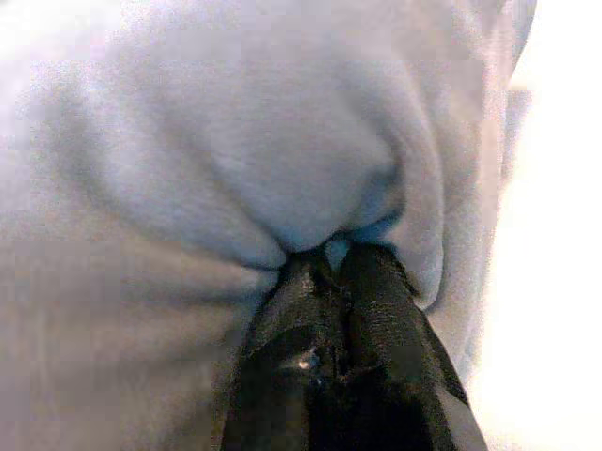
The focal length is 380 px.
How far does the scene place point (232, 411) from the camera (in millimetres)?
62

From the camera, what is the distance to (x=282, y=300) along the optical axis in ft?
0.244

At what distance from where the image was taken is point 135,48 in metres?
0.063

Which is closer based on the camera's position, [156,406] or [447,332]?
[156,406]

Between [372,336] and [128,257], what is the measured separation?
4.3 centimetres

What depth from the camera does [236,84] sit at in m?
0.064

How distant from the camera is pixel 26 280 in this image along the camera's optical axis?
0.186 feet

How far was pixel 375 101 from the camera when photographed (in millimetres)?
70

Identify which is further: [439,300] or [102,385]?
[439,300]

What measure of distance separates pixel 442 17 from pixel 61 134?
78mm

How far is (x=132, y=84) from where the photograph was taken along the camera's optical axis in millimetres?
64

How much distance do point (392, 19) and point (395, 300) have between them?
0.053 meters

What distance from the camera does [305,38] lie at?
0.065 meters

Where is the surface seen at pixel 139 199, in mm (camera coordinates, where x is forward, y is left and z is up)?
(63, 27, 4)

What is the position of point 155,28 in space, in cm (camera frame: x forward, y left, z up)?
(6.3, 2.4, 3.2)

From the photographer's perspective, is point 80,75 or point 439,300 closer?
point 80,75

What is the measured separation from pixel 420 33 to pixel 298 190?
1.62 inches

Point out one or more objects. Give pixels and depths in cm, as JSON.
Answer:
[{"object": "grey fabric", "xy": [236, 141], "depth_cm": 6.5}]
